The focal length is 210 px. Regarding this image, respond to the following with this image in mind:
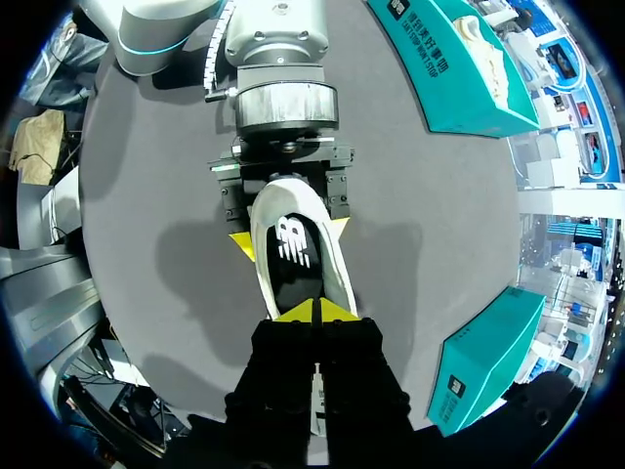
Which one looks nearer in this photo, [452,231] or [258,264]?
[258,264]

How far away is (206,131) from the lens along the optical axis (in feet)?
0.720

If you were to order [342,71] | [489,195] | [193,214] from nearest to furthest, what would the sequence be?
1. [193,214]
2. [342,71]
3. [489,195]

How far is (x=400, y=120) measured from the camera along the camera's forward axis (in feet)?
0.902

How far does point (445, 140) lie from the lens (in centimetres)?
29.6

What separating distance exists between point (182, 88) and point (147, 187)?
5.94 inches

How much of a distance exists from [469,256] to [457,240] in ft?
0.184

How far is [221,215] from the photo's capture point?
23.1cm

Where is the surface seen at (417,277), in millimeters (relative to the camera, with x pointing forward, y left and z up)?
(295, -160, -85)

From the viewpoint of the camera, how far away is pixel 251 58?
126 millimetres

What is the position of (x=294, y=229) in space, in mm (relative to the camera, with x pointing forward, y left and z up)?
(210, 23, -4)

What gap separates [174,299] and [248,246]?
0.521 feet

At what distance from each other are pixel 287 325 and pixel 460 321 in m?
0.443

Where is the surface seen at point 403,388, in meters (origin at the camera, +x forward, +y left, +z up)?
(0.316, -0.189, -0.356)

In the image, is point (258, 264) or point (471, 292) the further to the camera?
point (471, 292)

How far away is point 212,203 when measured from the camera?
0.749ft

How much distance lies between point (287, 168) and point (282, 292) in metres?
0.129

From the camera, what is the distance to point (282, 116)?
9.6 cm

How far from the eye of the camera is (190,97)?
0.685 ft

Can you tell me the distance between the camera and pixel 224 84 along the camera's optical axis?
218 millimetres

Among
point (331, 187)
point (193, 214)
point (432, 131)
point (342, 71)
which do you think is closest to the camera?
point (331, 187)

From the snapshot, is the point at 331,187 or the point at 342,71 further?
the point at 342,71

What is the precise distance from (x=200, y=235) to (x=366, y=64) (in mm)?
358
